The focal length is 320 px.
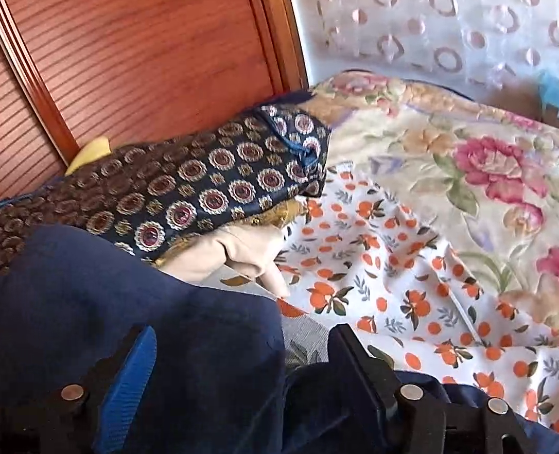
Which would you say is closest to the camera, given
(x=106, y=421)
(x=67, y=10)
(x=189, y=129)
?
(x=106, y=421)

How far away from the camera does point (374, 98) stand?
0.858m

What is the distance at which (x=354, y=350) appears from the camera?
95 millimetres

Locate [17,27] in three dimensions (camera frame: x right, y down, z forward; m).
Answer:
(-0.473, -0.399, 0.354)

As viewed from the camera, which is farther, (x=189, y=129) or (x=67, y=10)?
(x=189, y=129)

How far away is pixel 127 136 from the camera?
0.656 metres

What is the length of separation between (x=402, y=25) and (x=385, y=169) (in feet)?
3.781

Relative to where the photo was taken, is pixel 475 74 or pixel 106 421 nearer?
pixel 106 421

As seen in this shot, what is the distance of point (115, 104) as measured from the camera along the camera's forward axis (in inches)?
23.79

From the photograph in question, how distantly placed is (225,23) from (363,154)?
20.33 inches

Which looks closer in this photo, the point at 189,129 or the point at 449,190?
the point at 449,190

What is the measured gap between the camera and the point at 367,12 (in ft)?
4.376

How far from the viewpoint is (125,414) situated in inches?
2.79

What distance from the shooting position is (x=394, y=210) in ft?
1.859

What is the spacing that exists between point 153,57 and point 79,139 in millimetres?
258

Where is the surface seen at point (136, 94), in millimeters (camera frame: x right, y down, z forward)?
(-319, -312, 634)

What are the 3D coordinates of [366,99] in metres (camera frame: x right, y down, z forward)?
(0.260, -0.371, 0.855)

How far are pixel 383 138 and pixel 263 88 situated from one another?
1.400 feet

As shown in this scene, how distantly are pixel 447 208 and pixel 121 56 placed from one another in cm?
74.3

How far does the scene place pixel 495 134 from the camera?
70.3 centimetres

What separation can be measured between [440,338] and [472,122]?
685 mm

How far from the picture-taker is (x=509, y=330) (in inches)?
14.12

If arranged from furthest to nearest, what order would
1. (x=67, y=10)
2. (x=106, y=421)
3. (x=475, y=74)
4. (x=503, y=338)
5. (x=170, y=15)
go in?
(x=475, y=74) > (x=170, y=15) > (x=67, y=10) > (x=503, y=338) > (x=106, y=421)
